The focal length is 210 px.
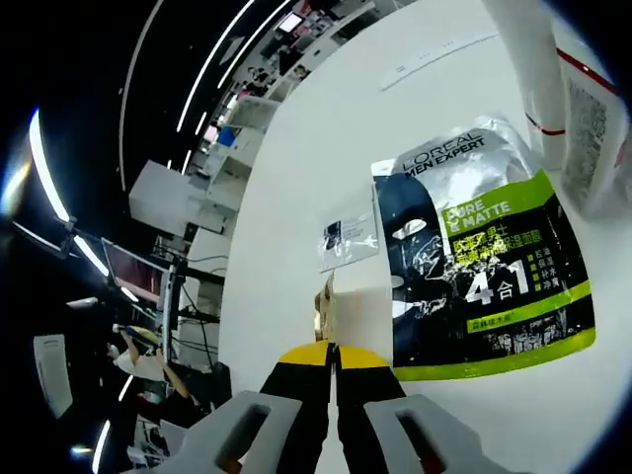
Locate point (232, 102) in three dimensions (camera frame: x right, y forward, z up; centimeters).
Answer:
(-245.7, 389.1, 367.1)

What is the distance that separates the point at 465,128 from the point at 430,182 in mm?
56

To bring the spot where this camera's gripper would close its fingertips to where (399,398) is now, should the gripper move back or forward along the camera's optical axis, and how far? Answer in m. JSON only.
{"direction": "back", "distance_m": 0.072}

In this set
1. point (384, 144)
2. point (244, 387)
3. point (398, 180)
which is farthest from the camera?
point (244, 387)

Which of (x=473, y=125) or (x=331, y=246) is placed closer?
(x=473, y=125)

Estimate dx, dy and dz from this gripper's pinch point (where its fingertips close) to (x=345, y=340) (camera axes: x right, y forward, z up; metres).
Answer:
(0.000, 0.017, -0.013)

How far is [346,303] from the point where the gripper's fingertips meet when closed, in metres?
0.03

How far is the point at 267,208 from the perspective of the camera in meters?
0.35

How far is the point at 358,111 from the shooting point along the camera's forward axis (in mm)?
233

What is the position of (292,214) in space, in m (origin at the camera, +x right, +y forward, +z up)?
(-0.048, 0.267, 0.043)

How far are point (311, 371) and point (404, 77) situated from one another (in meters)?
0.30

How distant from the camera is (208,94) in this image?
343.2 centimetres

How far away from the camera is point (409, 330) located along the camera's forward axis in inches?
4.21

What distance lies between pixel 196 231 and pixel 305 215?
4.25 meters

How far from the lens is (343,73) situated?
34.1 centimetres

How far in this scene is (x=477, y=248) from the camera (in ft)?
0.29

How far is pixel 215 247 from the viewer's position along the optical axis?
1681 mm

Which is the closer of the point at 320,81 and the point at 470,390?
the point at 470,390

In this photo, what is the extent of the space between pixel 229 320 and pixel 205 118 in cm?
564.9

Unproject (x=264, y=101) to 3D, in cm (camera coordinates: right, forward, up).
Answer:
(-50.3, 124.9, 111.9)

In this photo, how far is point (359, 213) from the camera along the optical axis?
0.17m

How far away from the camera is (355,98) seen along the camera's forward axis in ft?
0.83

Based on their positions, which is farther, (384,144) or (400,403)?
(384,144)

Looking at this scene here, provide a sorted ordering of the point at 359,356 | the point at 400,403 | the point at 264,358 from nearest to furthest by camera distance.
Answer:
the point at 400,403
the point at 359,356
the point at 264,358

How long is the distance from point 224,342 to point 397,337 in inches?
14.09

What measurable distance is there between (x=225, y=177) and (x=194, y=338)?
2584mm

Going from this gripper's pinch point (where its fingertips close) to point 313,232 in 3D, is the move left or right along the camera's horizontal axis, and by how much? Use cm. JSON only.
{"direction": "left", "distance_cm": 2.9}
